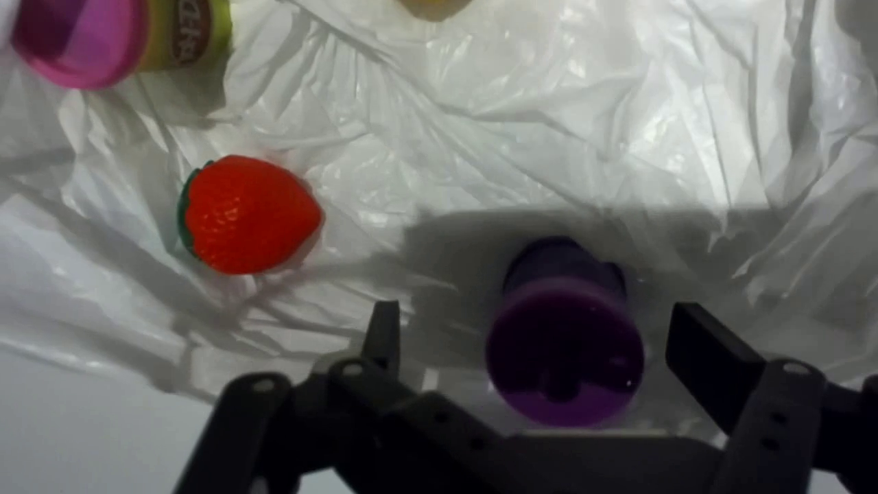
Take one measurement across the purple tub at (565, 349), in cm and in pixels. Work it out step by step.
Actual span: about 4.2 cm
Edge pixels: (495, 313), (644, 357)
Span in pixels = sqrt((644 - 495)^2 + (357 - 313)^2) = 155 px
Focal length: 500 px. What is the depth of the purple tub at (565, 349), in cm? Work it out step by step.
Depth = focal length * actual span / span in pixels = 500 * 4.2 / 155 = 13.5 cm
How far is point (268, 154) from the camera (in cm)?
19.4
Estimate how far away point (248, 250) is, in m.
0.17
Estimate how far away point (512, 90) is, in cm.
16.6
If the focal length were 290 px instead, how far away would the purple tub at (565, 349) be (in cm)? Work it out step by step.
Depth = focal length * actual span / span in pixels = 290 * 4.2 / 155 = 7.9 cm
